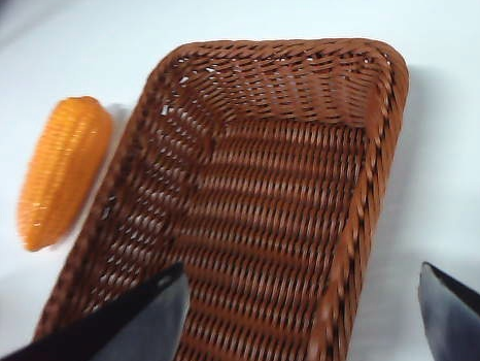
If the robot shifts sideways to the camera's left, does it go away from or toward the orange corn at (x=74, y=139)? toward
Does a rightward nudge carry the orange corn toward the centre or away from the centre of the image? toward the centre
